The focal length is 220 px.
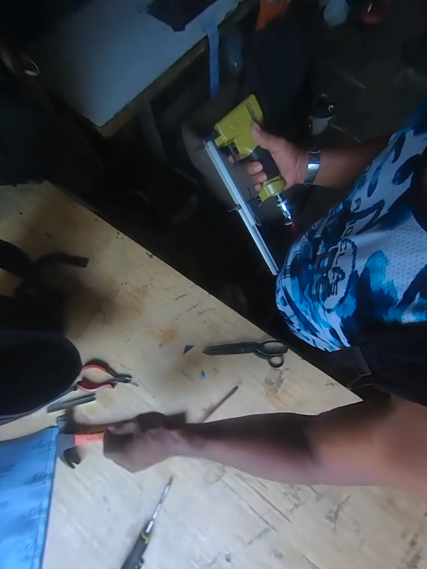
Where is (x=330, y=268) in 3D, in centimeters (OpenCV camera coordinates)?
(15.2, -2.1, 29.0)

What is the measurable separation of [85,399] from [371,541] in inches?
25.38

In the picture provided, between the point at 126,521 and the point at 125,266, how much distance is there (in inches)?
21.58

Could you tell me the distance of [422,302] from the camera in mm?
167

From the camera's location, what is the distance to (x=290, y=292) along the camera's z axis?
43.0 cm

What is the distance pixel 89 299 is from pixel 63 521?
46.1cm

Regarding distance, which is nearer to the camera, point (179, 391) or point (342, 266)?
point (342, 266)

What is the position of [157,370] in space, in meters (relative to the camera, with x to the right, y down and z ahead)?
(-0.132, 0.202, 0.521)

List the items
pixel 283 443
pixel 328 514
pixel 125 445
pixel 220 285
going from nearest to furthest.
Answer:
pixel 283 443
pixel 125 445
pixel 328 514
pixel 220 285

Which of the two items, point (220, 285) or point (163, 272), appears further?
point (220, 285)

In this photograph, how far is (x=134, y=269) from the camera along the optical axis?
0.59 meters

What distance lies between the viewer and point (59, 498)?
0.47 metres

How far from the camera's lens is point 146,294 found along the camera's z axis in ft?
1.87

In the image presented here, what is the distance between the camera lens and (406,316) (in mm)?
173

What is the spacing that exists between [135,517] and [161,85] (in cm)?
124.6

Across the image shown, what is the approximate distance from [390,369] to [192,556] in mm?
556

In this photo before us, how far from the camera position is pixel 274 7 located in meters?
0.92

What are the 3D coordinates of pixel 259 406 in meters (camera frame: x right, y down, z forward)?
(0.104, 0.275, 0.501)

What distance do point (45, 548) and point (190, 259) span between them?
1382 millimetres

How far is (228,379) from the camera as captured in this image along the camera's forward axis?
0.51 metres

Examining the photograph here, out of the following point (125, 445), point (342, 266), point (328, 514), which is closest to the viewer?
point (342, 266)

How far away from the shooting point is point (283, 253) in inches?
47.34

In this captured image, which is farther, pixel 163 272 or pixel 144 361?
pixel 163 272
